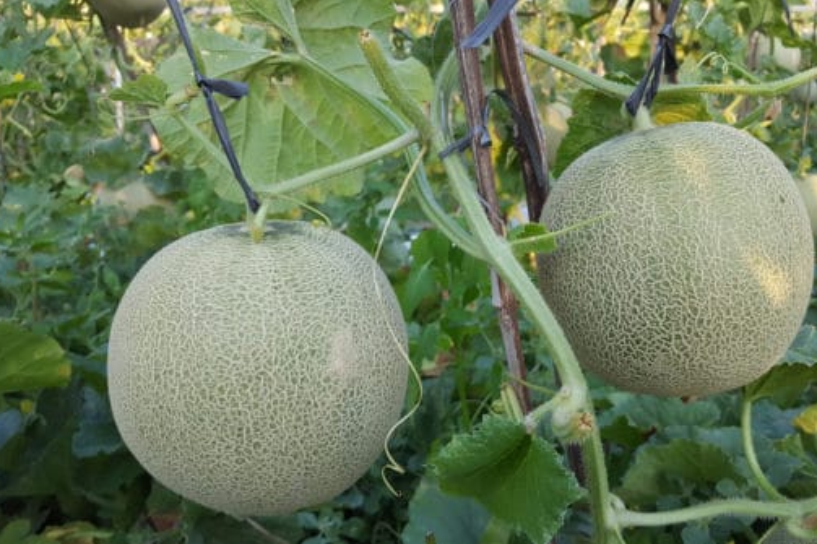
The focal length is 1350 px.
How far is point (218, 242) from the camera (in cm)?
72.5
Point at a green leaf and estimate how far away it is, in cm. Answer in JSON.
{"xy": [281, 130], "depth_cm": 85.5}
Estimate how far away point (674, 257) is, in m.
0.701
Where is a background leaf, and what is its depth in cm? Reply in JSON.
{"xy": [674, 470], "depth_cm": 88.9}
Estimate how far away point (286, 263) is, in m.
0.714
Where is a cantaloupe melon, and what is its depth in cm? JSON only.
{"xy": [259, 367], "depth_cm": 69.1}
